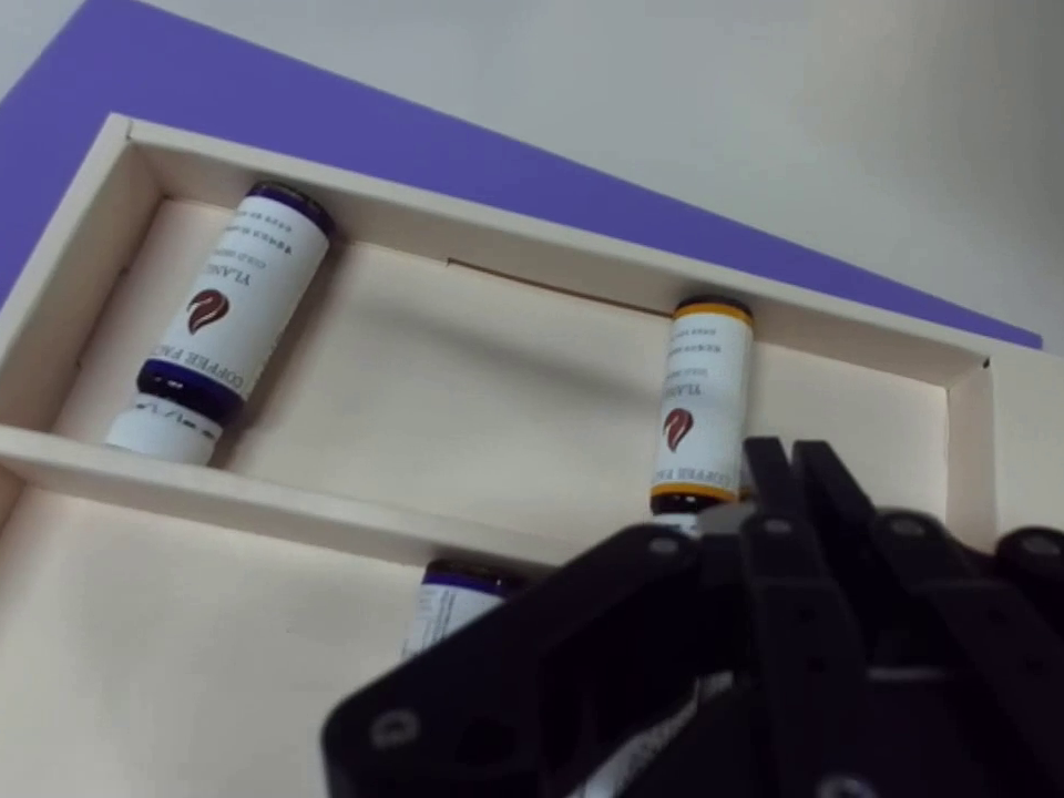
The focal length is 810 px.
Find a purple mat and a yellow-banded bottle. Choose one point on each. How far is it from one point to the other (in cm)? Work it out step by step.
Purple mat: at (488, 165), depth: about 26.0 cm
Yellow-banded bottle: at (706, 399), depth: about 21.7 cm
Offset in the image plane: about 10.0 cm
Depth offset = 26.0 - 21.7 = 4.3 cm
Distance = sqrt(offset in the image plane^2 + depth offset^2) = sqrt(10.0^2 + 4.3^2) = 10.9 cm
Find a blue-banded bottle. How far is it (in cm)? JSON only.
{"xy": [238, 293], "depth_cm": 20.2}
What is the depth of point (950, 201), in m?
0.30
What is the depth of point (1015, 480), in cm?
22.7
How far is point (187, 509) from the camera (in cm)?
19.3
